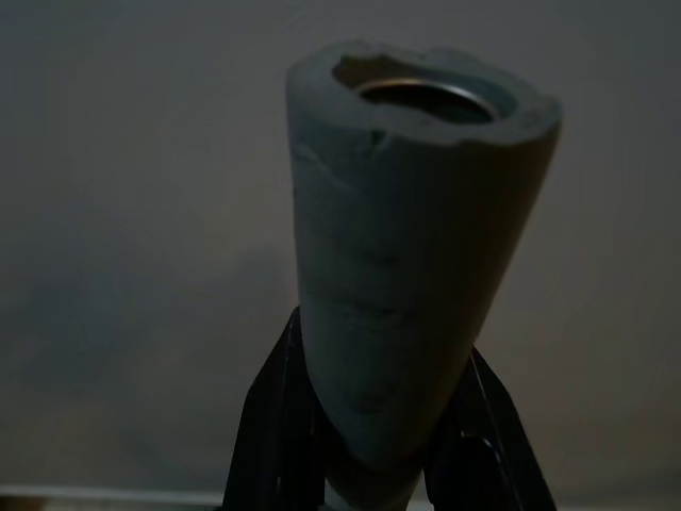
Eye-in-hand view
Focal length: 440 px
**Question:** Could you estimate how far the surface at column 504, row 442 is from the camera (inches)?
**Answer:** 2.5 in

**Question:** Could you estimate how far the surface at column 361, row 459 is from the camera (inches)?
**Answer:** 2.8 in

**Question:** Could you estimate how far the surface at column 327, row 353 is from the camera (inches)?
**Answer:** 2.4 in

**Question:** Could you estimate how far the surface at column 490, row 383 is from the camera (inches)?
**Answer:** 2.8 in

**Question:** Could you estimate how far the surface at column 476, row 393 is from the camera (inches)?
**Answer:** 2.7 in

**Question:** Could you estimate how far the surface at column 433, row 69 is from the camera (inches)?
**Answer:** 2.7 in

